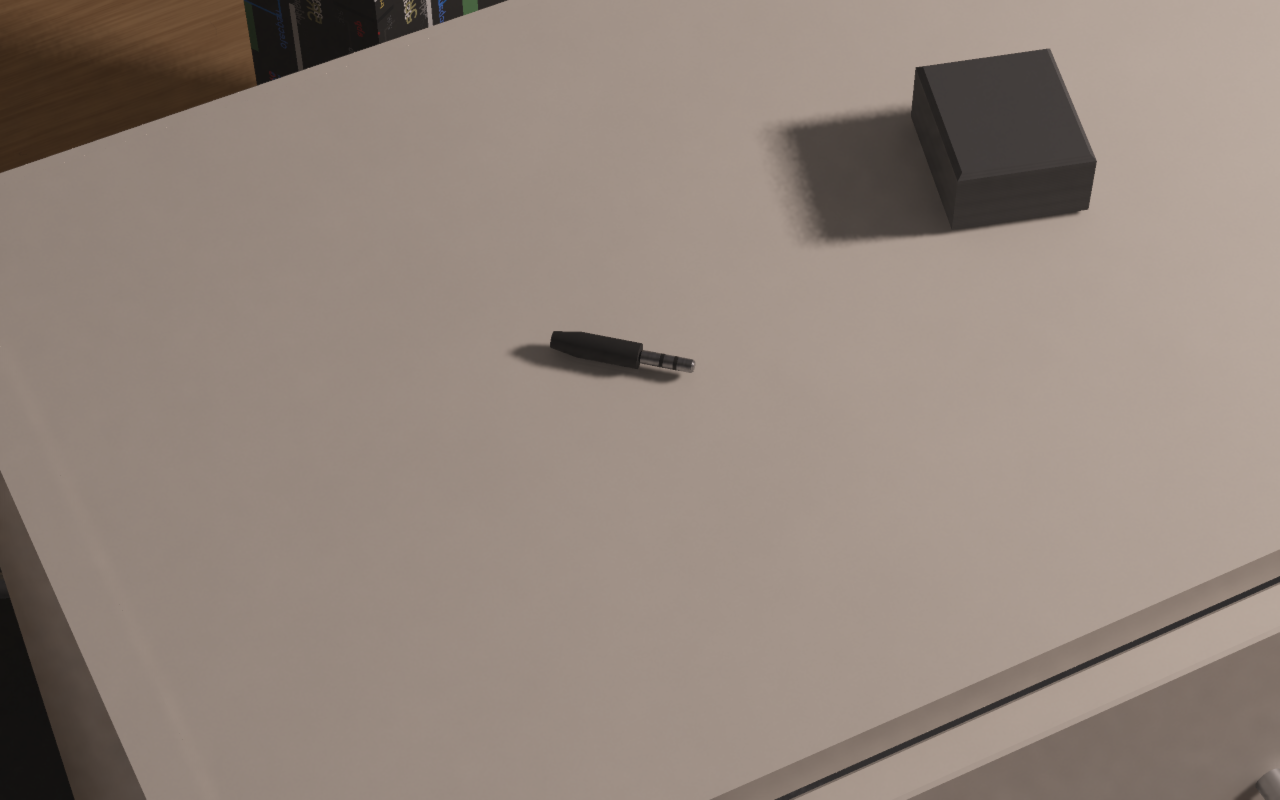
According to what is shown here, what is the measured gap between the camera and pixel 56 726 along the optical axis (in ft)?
2.869

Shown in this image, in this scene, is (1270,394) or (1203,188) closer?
(1270,394)

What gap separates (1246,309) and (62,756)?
43.2 cm

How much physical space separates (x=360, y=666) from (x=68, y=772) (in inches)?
12.51

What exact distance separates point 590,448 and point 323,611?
7.8 cm

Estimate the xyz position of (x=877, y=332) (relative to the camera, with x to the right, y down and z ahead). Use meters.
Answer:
(0.060, -0.017, 0.692)

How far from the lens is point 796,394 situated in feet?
2.228

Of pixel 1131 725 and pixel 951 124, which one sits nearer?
pixel 1131 725

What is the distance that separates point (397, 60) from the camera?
75.5 centimetres

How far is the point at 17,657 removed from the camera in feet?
3.451

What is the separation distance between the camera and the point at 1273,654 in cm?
66.0

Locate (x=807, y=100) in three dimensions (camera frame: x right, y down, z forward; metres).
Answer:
(0.045, -0.081, 0.744)

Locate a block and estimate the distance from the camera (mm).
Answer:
(1002,138), 705 mm

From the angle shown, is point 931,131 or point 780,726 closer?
point 780,726

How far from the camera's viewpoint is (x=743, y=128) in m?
0.738

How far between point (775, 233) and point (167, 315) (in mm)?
158

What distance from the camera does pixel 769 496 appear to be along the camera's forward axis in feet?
2.162

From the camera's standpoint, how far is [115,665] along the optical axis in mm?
629
